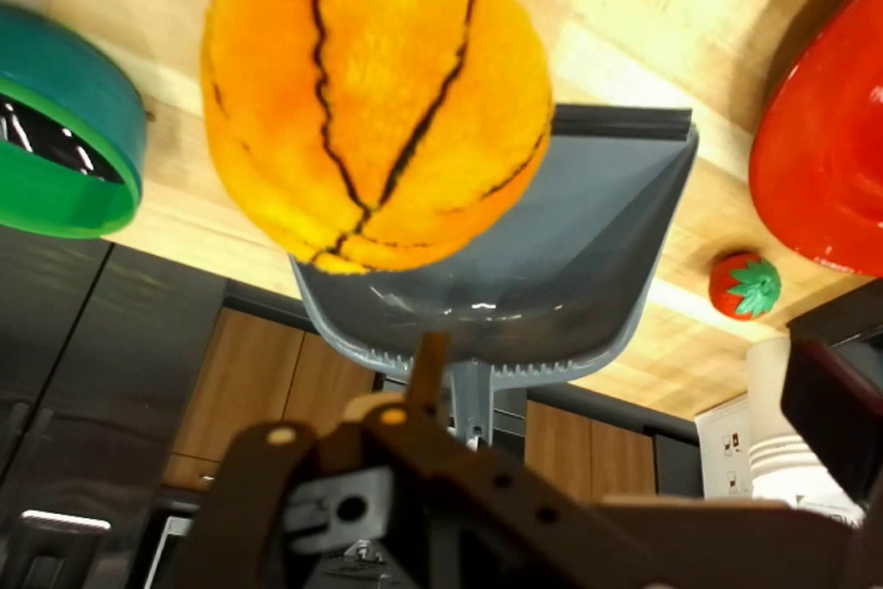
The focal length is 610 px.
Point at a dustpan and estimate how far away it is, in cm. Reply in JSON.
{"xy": [558, 255], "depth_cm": 41.4}
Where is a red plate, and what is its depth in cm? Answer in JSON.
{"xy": [875, 180], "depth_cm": 32.5}
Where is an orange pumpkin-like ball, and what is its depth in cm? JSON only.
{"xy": [374, 123], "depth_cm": 19.9}
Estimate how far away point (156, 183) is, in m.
0.382
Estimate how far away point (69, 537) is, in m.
1.841
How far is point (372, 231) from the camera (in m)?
0.227
